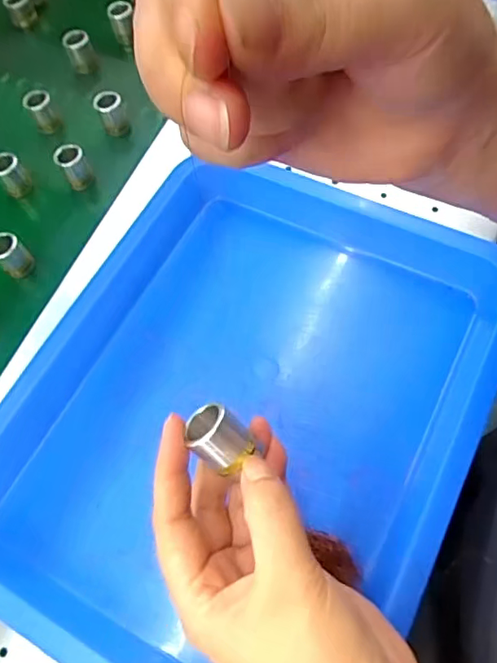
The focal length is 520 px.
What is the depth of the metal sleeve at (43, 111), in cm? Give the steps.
Endpoints: (28, 92), (55, 131)
True span ≈ 4.4 cm
Span in pixels = √((55 − 28)² + (131 − 92)²) = 47 px
Depth = focal length × true span / span in pixels = 520 × 4.4 / 47 = 48.7 cm
